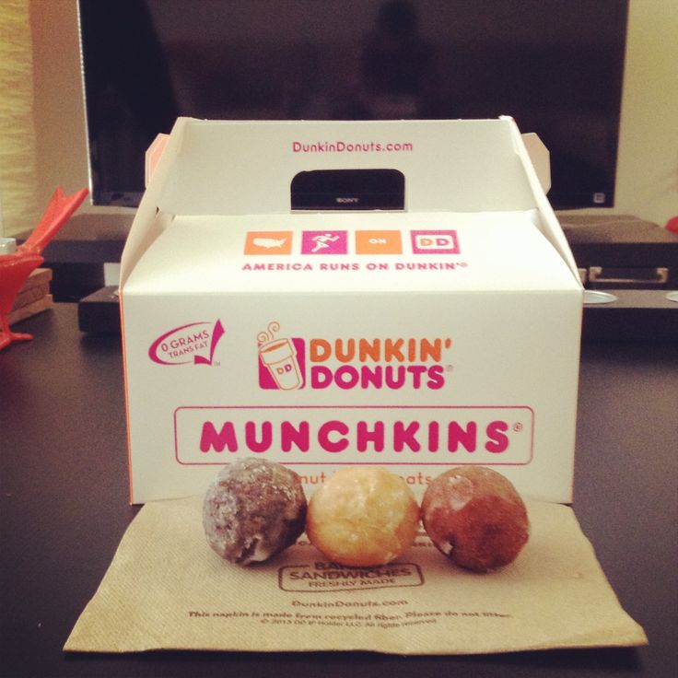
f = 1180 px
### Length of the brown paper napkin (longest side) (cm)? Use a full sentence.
At its longest, the brown paper napkin measures roughly 16.5 cm.

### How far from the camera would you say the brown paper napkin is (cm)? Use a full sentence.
The range from the camera to the brown paper napkin is 37.4 cm.

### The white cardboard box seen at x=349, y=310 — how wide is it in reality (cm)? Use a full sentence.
The estimated width of the white cardboard box seen at x=349, y=310 is 17.1 cm.

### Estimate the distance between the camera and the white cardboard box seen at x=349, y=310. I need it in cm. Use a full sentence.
As far as I can tell, the white cardboard box seen at x=349, y=310 is 43.6 cm from the camera.

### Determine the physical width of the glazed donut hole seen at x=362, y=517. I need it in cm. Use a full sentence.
The estimated width of the glazed donut hole seen at x=362, y=517 is 3.7 cm.

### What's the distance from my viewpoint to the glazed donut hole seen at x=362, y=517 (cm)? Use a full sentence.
Measured from the camera, the glazed donut hole seen at x=362, y=517 is 38.5 cm away.

